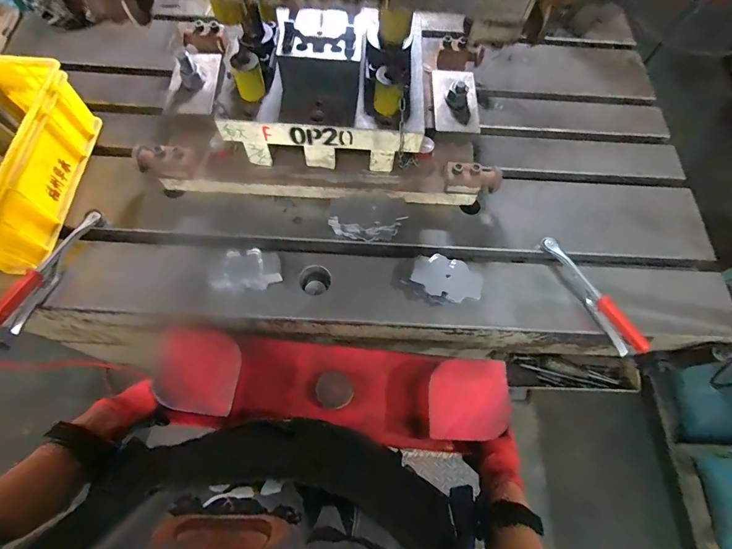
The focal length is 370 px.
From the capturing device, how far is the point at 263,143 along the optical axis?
602 millimetres

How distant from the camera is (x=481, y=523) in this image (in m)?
0.46

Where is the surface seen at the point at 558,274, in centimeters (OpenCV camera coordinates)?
(32.8, -0.1, 62.5)

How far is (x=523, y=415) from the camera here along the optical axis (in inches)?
63.37

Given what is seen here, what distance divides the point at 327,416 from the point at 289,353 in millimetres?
124

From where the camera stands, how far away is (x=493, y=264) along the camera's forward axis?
0.64 metres

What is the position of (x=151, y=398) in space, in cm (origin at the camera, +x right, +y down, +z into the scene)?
(-30.9, 17.9, 52.8)

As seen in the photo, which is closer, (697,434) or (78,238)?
(78,238)

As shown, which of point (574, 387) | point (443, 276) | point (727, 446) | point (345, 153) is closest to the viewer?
point (443, 276)

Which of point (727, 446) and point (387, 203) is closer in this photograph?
point (387, 203)

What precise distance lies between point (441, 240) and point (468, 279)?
95mm

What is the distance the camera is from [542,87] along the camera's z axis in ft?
2.81

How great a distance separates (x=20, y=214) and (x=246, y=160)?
355 mm

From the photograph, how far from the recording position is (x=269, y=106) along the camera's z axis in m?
0.57

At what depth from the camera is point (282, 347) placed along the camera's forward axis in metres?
0.63

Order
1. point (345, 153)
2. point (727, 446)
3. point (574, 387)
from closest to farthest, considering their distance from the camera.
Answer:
point (345, 153), point (574, 387), point (727, 446)

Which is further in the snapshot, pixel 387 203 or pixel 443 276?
pixel 387 203

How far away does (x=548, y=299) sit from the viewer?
629mm

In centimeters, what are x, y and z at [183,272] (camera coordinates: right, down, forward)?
(-33.4, -0.4, 67.1)

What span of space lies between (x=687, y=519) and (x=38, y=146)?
2441 mm

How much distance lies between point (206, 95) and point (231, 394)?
0.53 m

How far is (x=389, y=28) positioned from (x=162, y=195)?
474 millimetres

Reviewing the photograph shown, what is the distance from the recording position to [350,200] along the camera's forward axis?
626 millimetres
